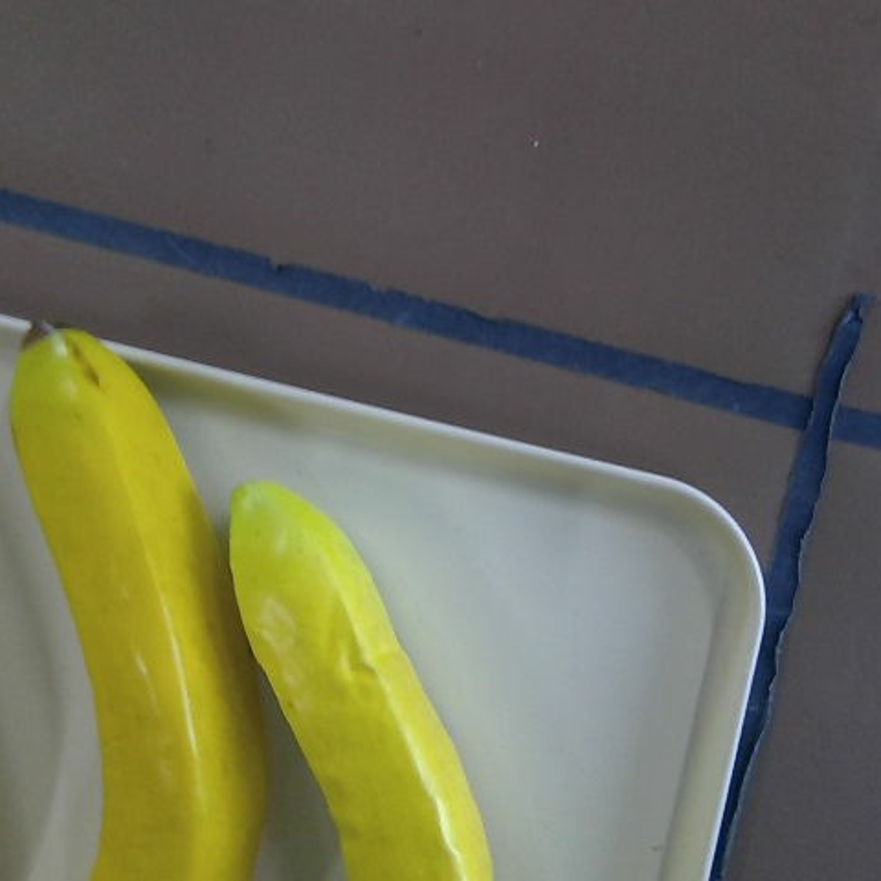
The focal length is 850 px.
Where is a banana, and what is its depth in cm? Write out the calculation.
Position in the image: (371, 735)
Edges: (286, 715), (410, 663)
Apparent size = sqrt((410 - 286)^2 + (715 - 663)^2) = 134 px
True size: about 3.2 cm
Distance from the camera = focal length * true size / apparent size = 850 * 3.2 / 134 = 20.3 cm
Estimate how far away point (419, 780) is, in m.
0.20
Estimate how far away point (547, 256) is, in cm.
25.2
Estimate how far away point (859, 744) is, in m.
0.24
